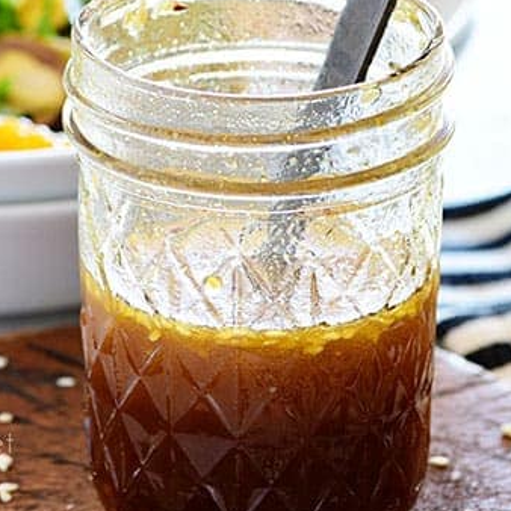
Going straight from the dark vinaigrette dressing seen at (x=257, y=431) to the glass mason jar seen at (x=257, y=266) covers 1.2 inches.
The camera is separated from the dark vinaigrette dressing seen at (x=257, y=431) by 21.9 inches.
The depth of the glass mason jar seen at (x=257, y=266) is 21.9 inches.
